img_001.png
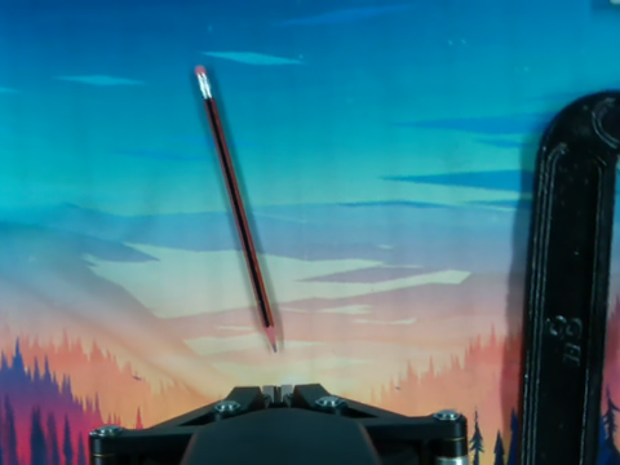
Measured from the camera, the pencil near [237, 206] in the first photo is thirty-eight centimetres away.
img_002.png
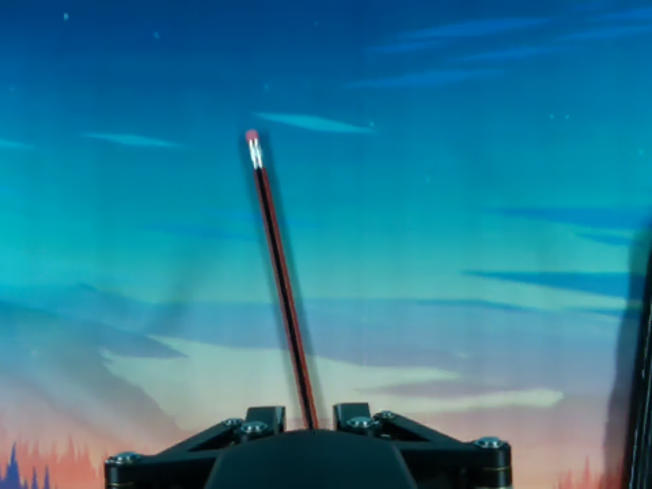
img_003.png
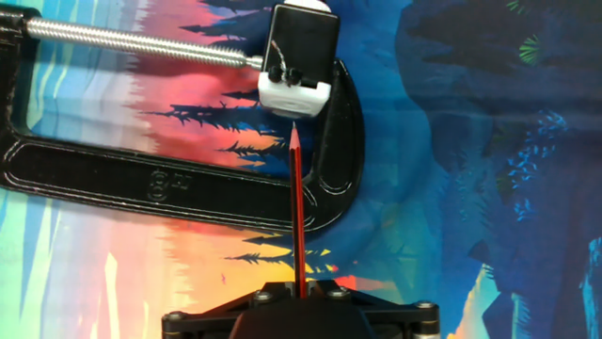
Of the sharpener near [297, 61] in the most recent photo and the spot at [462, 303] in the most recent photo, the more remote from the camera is the spot at [462, 303] in the most recent photo.
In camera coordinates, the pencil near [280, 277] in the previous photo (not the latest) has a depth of thirty-three centimetres.
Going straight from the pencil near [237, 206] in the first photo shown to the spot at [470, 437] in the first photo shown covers twenty-one centimetres.
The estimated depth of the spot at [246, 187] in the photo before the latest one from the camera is thirty-three centimetres.
